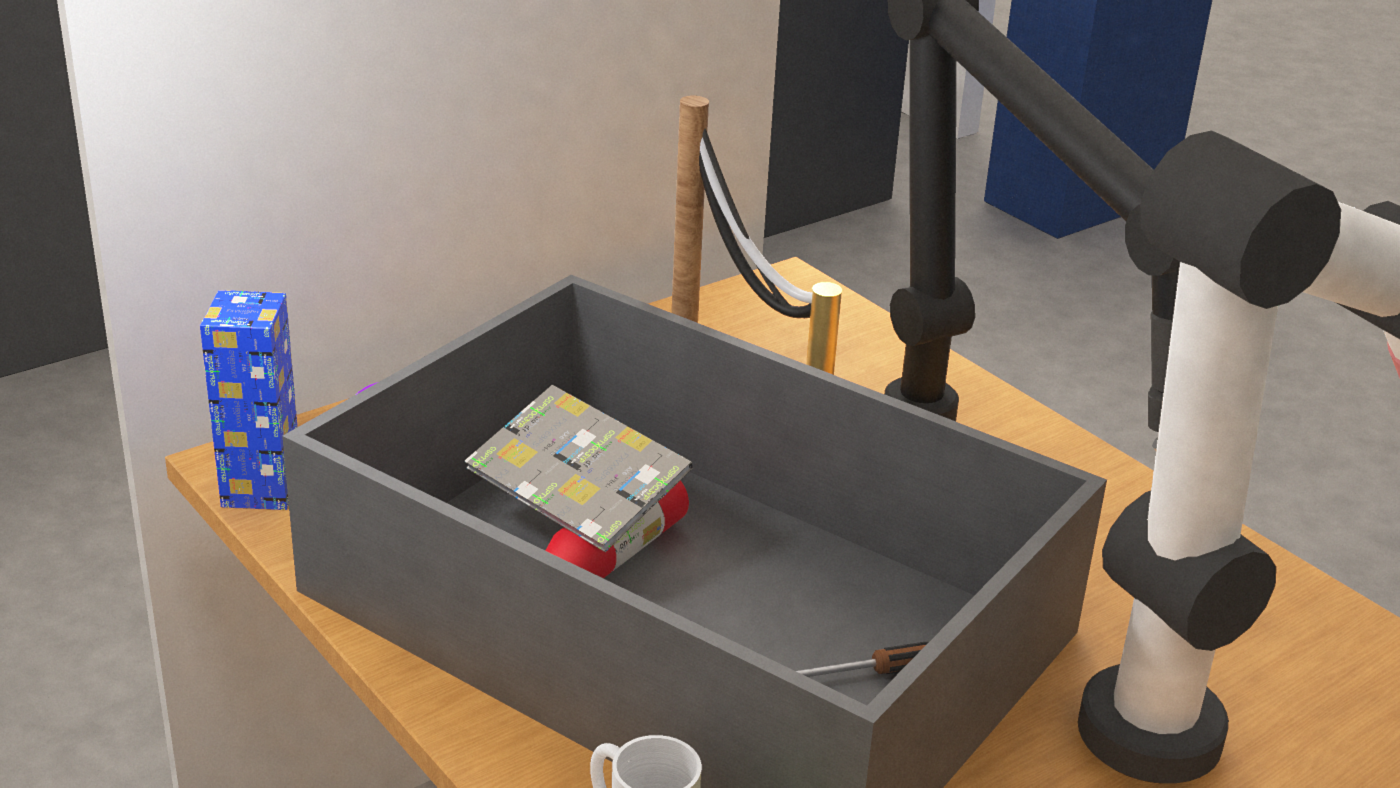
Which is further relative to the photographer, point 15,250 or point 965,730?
point 15,250

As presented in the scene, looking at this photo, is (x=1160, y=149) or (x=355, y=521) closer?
(x=355, y=521)

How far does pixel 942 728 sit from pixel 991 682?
87mm

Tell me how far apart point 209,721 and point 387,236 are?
63.1 centimetres

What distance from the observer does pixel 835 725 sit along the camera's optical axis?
4.250ft

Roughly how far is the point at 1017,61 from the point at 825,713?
2.210 feet

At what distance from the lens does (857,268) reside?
376.9 cm

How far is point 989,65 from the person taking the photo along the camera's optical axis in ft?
5.45

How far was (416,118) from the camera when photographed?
1928 millimetres

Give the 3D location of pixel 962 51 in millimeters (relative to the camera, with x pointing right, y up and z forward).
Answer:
(249, 325, 1692)

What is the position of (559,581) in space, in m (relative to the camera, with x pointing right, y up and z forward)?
(-0.111, -0.149, 1.414)

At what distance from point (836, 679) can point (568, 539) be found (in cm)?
27.5

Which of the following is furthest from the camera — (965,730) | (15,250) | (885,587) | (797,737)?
(15,250)

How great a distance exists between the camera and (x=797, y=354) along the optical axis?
2063mm

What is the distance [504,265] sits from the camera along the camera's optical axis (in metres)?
2.09

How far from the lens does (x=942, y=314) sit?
185.2 centimetres

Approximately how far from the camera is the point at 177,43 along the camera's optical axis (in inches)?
67.78
